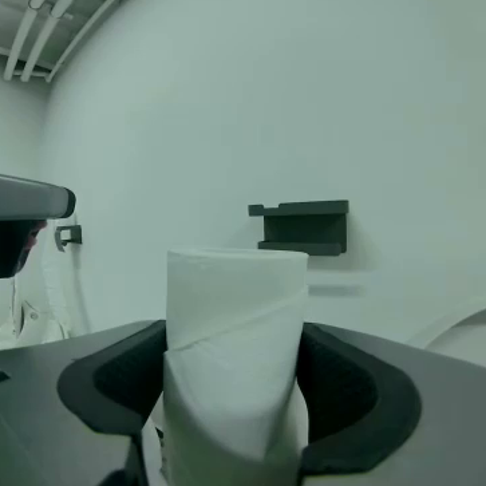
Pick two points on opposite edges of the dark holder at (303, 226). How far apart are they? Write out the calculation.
True size: about 16.4 cm
Edge pixels: (264, 227), (346, 227)
Size in pixels = 346 - 264 = 82 px
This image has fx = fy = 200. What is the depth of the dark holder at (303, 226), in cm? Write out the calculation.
Distance = focal length * true size / size in pixels = 200 * 16.4 / 82 = 40.0 cm
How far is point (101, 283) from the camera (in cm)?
84.6
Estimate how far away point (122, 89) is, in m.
0.712
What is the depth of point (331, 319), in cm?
38.6
